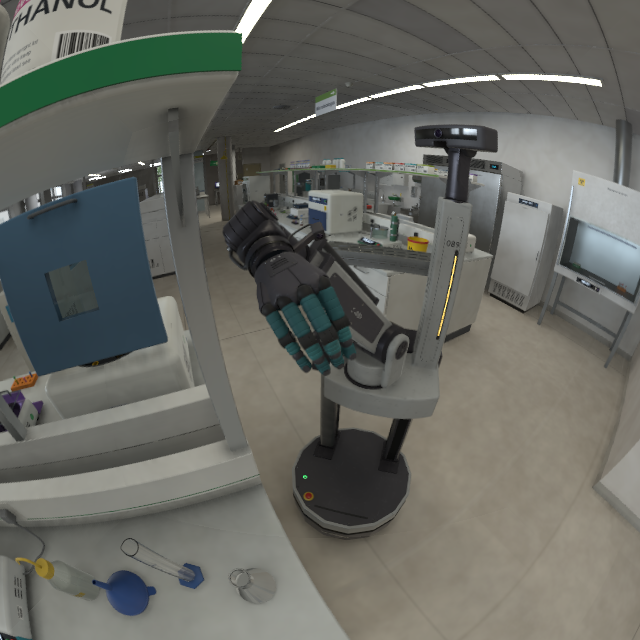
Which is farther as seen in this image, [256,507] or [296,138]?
[296,138]

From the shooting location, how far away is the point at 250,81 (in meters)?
2.77

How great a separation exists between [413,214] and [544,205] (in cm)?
286.5

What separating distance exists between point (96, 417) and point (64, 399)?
149 mm

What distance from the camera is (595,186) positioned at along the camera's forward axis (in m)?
1.74

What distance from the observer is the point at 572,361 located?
7.423ft

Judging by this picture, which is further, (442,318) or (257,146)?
(257,146)

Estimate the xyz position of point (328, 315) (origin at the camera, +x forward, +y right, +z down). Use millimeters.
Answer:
(277, 8, -4)

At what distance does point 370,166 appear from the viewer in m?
2.32

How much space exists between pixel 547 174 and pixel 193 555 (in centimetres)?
506.8

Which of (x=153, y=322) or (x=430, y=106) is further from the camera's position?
(x=430, y=106)

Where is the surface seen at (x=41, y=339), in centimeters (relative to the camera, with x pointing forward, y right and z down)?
(42.7, -67.2, 4.7)

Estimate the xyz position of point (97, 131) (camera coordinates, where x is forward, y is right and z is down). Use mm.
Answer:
(69, -92, -78)

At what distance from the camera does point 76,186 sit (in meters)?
8.75

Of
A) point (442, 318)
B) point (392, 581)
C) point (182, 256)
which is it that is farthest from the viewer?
point (392, 581)

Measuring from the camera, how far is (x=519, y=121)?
2.73 meters

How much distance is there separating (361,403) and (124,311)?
674mm

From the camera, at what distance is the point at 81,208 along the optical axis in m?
0.40

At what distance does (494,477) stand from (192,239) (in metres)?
1.99

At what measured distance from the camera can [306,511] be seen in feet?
3.54

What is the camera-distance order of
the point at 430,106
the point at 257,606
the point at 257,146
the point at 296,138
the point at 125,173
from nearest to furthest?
the point at 257,606 → the point at 430,106 → the point at 296,138 → the point at 257,146 → the point at 125,173

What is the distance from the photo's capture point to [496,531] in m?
1.02

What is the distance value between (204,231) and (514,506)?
28.659ft
